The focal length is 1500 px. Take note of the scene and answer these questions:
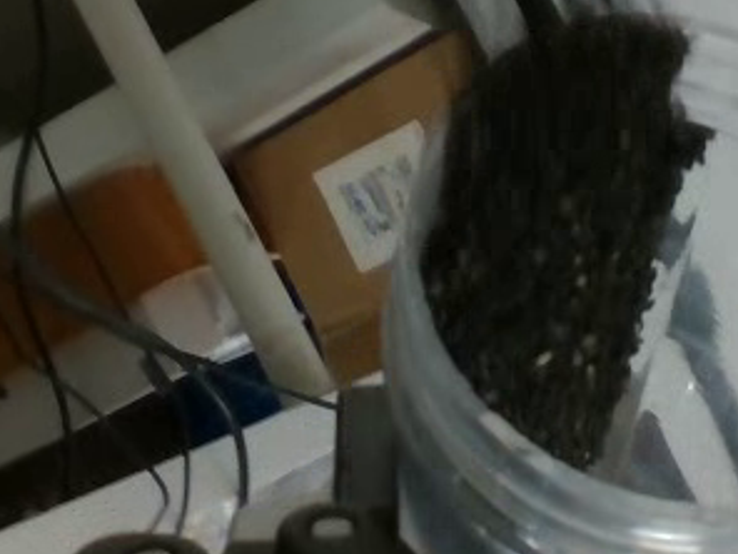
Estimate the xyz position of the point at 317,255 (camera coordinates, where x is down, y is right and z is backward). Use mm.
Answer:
(-18, -43, -1263)

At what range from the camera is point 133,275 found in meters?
1.16

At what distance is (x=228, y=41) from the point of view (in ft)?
3.65

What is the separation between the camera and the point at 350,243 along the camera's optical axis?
1.25 meters

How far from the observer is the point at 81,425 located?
3.950 feet

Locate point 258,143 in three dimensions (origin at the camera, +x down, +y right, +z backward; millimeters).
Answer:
(-113, -94, -1274)

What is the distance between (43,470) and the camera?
4.052ft

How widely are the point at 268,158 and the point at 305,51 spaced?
19.2 cm

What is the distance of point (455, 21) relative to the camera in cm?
119.8

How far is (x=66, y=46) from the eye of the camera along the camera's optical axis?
1.37m

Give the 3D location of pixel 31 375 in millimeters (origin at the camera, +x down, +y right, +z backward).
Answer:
(79, -270, -1213)

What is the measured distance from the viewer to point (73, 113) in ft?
3.76

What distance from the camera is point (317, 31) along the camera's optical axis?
1091mm
